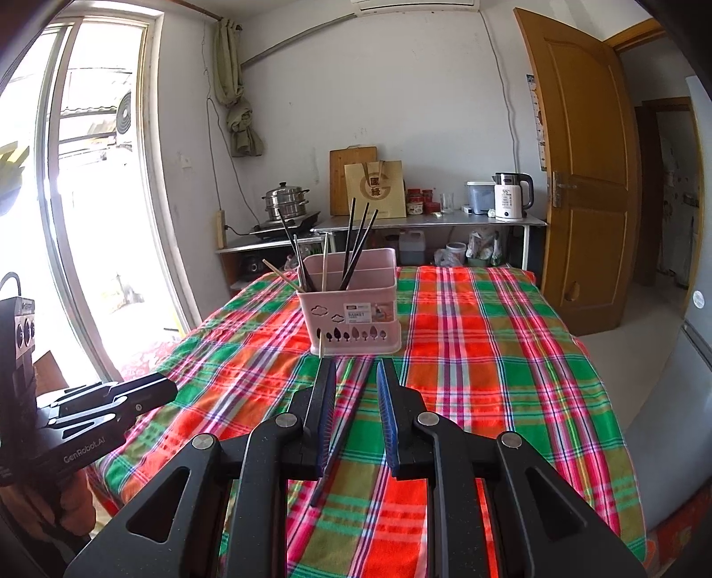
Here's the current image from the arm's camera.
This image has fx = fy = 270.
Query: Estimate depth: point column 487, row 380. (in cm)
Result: 32.1 centimetres
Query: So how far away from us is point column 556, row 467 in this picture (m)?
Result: 0.180 metres
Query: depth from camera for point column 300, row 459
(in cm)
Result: 6.5 centimetres
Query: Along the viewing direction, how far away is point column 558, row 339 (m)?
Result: 0.354 metres
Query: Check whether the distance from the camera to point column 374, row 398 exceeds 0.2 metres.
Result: Yes
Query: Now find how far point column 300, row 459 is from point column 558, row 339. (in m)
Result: 0.454 metres
